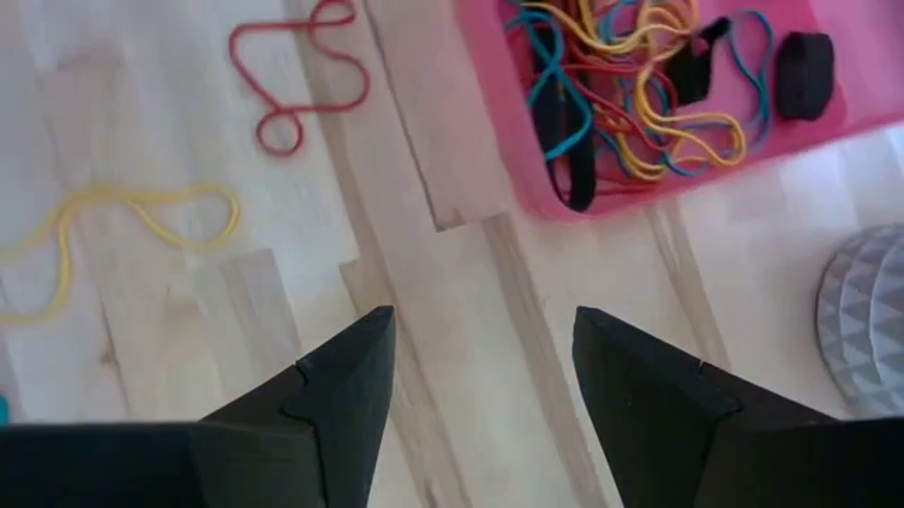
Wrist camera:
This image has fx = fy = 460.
Input: If I want the fingers aimed exactly at the pink bin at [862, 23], how do I shift them without going forward?
Output: 0.266 m to the right and 0.093 m up
Input: How far forward must the end effector still travel before its fingertips draw even with the pink bin?
Output: about 0.245 m
